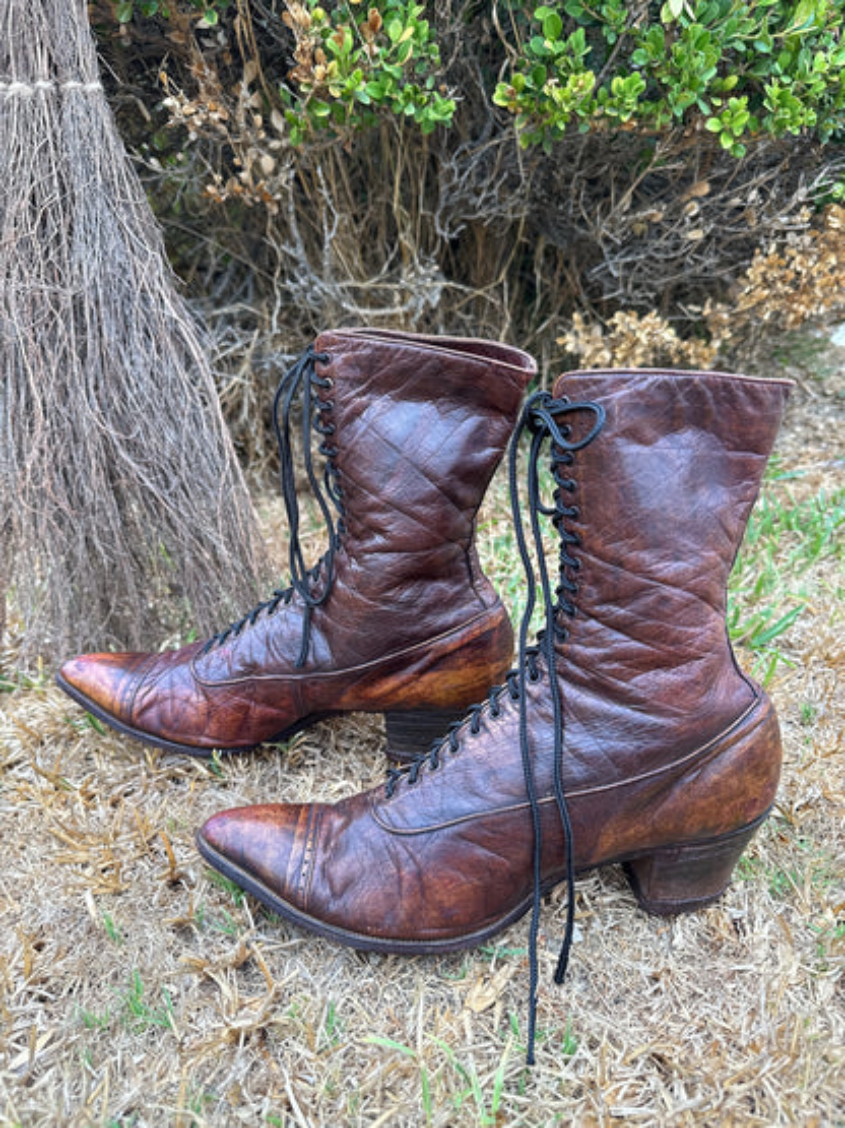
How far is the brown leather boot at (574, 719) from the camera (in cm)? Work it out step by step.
Edge pixels: (789, 384), (355, 948)
True size ≈ 31.1 cm
Size in the image = √((789 - 355)² + (948 - 384)²) = 712 px
Focal length ≈ 940 px
Depth = focal length × true size / size in the image = 940 × 31.1 / 712 = 41.1 cm
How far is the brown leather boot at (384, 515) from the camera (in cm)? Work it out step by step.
Edge pixels: (64, 664), (511, 664)
True size ≈ 24.0 cm
Size in the image = 511 - 64 = 447 px
Depth = focal length × true size / size in the image = 940 × 24.0 / 447 = 50.5 cm
